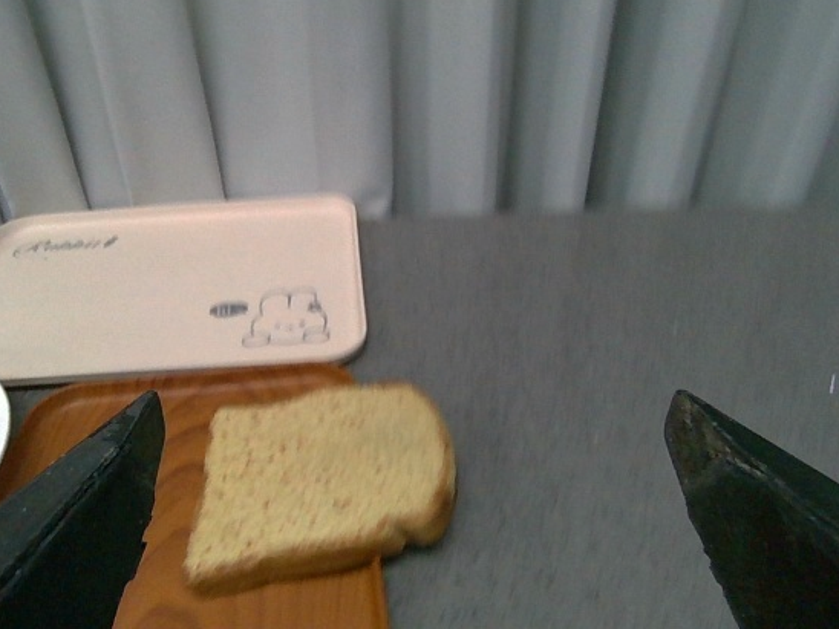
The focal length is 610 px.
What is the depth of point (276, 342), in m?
0.47
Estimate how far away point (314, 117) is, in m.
0.60
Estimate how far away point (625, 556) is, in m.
0.32
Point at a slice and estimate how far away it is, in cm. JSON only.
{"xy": [329, 476], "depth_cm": 33.1}
